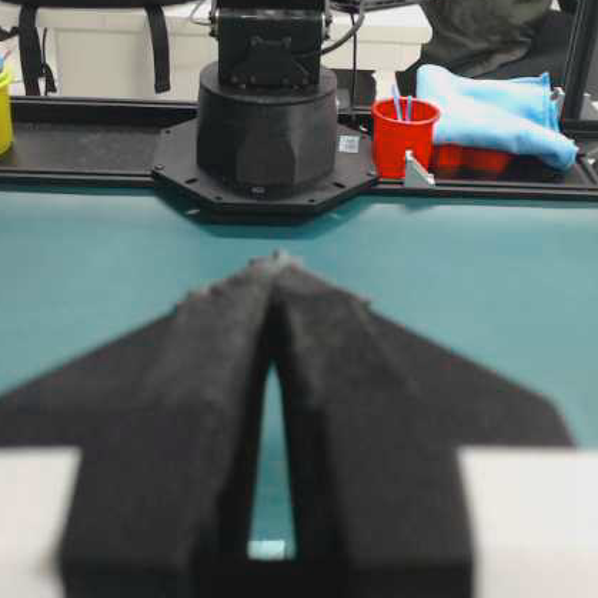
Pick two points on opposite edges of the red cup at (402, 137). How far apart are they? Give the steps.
Physical span ≈ 5.5 cm
Edge pixels: (373, 137), (433, 137)
Apparent span = 433 − 373 = 60 px
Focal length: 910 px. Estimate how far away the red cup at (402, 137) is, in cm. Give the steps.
Depth = focal length × physical span ÷ apparent span = 910 × 5.5 ÷ 60 = 83.4 cm
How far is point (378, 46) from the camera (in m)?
1.675
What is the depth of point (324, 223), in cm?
77.6
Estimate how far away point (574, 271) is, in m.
0.716
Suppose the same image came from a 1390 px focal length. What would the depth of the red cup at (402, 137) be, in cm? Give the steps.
Depth = focal length × physical span ÷ apparent span = 1390 × 5.5 ÷ 60 = 127.4 cm
